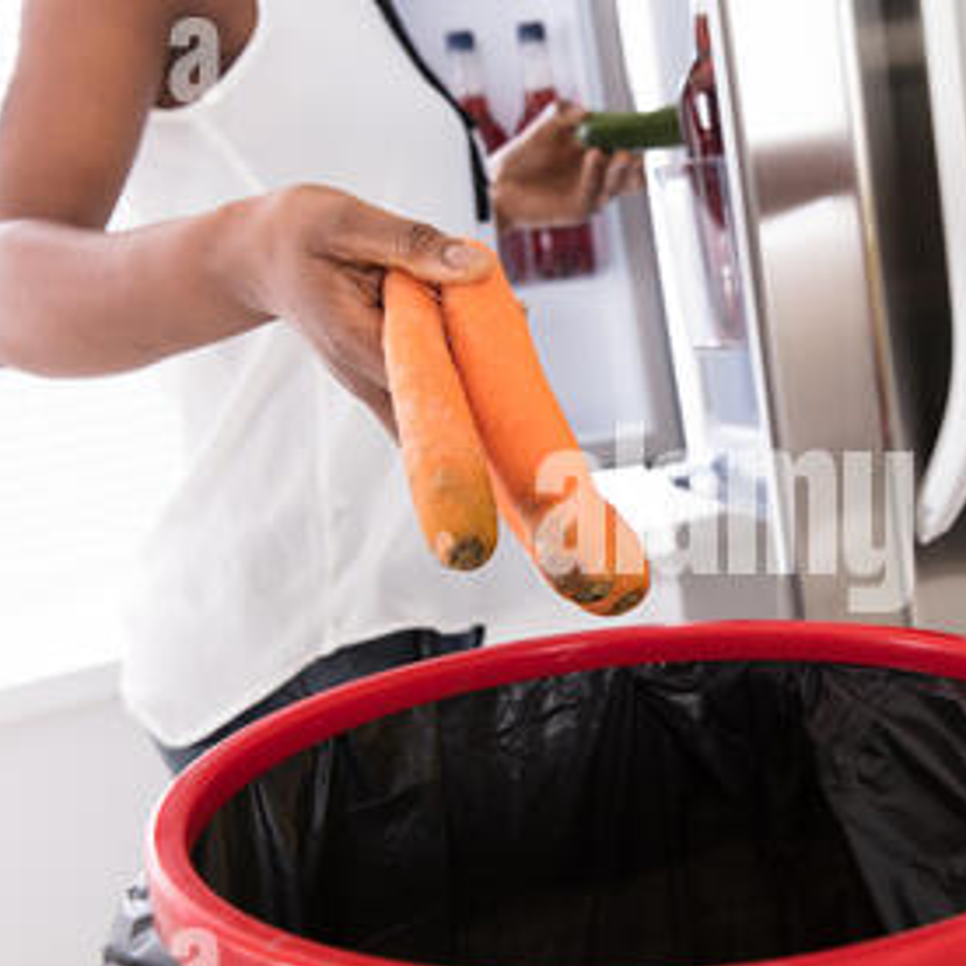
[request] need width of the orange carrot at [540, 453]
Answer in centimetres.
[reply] 3.7
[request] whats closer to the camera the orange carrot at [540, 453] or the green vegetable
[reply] orange carrot
